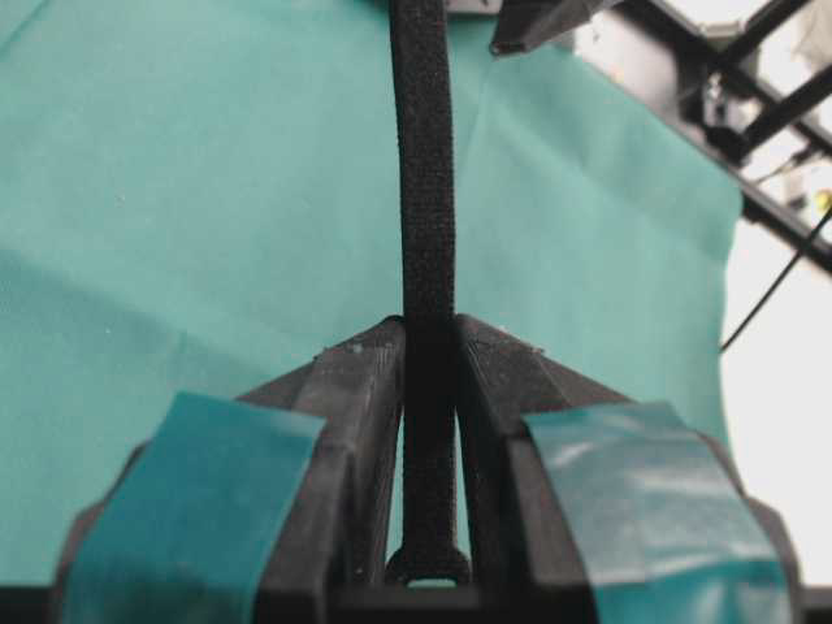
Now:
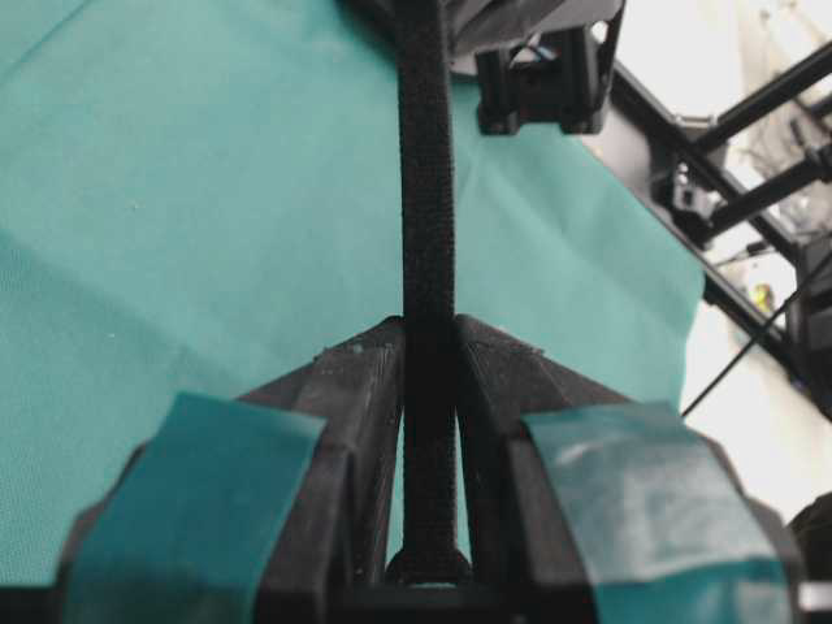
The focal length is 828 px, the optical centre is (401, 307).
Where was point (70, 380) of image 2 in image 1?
[69, 380]
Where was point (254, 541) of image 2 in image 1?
on the gripper
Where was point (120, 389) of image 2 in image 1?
[120, 384]
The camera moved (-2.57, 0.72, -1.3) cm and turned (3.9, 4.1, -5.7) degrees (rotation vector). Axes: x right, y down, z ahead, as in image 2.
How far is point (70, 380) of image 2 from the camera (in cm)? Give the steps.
Match in image 1: (69, 380)
Lens distortion: small
Corrected for the turn = (69, 380) rotated by (-3.9, -4.1, 5.7) degrees = (-13, 403)
Disparity in x = -13 - 70 = -83 px
Pixels from centre = -13 - 401 = -414 px
Depth = (focal length * move right - pixels from centre * move ahead) / disparity = (828 * (-2.57) - (-414) * (-1.3)) / (-83) = (-2127.96 - 538.2) / (-83) = -2666.16 / (-83) = 32.1 cm
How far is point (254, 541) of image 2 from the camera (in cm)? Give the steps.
Match in image 1: it moves with the camera, so can't triangulate
Depth: about 6.9 cm
